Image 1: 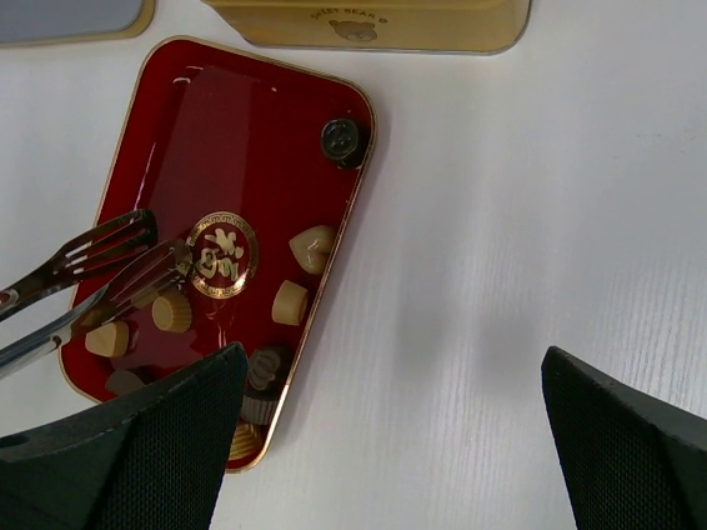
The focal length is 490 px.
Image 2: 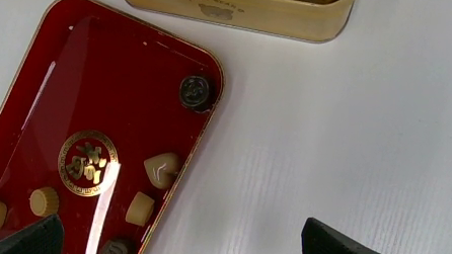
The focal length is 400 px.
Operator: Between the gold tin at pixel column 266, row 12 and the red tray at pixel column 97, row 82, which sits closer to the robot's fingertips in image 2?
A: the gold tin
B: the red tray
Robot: A
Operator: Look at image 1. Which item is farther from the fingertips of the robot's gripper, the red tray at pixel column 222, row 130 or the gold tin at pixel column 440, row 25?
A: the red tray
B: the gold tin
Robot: A
